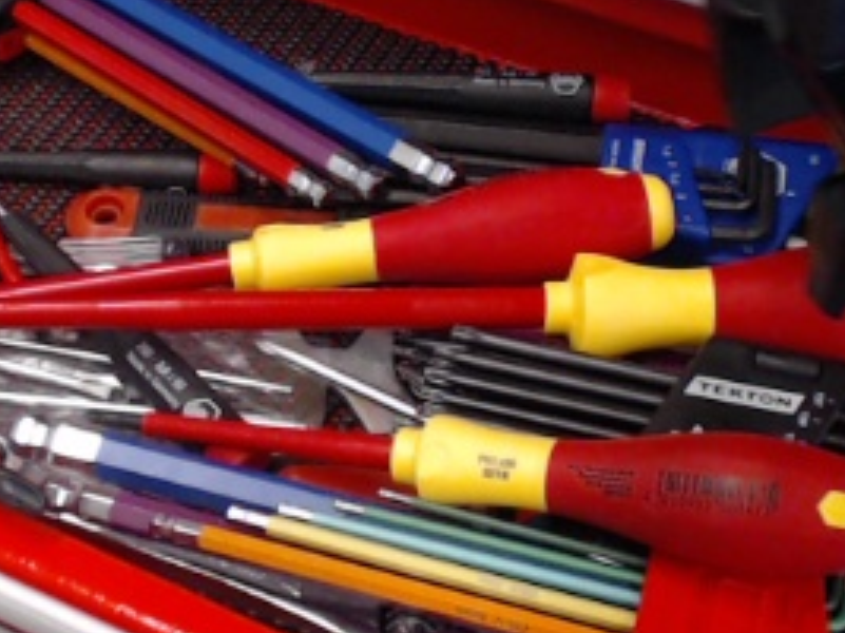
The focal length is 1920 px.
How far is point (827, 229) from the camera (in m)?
0.370
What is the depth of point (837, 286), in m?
0.380
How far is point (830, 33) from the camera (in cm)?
34.6
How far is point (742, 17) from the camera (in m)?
0.402
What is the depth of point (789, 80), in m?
0.425
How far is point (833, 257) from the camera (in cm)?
37.2
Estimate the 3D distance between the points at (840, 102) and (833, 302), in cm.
5.1
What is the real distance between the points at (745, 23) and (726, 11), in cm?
0.8
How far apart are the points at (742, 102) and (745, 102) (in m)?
0.001
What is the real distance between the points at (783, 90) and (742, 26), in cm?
2.9
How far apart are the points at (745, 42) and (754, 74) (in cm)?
1.3
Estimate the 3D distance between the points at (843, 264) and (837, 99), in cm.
3.4
